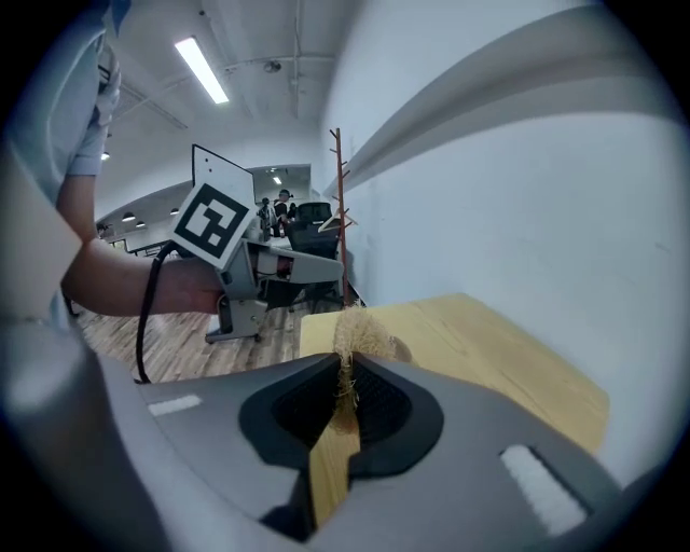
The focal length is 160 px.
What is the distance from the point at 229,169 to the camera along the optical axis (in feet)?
4.15

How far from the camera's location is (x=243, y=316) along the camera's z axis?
151 mm

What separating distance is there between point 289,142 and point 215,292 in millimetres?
3626

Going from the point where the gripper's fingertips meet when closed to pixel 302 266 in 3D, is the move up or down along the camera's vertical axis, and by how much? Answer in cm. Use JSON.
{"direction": "up", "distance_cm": 6.0}

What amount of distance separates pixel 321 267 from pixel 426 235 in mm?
685

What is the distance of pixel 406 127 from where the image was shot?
612mm

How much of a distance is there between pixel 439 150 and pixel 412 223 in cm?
37.6

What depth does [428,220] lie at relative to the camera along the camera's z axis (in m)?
0.68

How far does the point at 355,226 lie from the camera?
1.73 m

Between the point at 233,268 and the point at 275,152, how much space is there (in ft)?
11.78

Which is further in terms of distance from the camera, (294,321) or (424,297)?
(294,321)

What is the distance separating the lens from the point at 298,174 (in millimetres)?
3409

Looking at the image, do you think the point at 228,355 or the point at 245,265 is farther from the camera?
the point at 228,355

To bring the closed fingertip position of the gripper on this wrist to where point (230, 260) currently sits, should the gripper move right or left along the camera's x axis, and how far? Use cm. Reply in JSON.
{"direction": "left", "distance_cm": 9.9}

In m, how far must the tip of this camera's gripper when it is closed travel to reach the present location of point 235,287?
0.11

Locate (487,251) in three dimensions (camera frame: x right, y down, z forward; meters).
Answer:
(0.453, -0.070, 0.428)

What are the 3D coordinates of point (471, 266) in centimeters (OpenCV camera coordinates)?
(44.2, -2.4, 49.8)

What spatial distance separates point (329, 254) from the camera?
1.49 metres

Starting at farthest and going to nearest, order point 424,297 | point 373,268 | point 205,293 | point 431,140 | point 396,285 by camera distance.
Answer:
point 373,268 → point 396,285 → point 424,297 → point 431,140 → point 205,293

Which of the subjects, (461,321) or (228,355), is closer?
(461,321)

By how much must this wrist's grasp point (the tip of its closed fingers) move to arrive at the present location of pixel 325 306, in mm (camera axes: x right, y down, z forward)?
(-245, 321, 1684)

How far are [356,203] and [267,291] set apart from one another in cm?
160.7

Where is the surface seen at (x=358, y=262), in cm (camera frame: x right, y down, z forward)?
(12.1, -12.2, 180.0)

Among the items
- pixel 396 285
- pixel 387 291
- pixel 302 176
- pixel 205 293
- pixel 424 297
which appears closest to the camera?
pixel 205 293

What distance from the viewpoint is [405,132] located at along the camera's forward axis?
0.65 metres

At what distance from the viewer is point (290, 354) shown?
1196mm

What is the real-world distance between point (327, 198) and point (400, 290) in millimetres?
2425
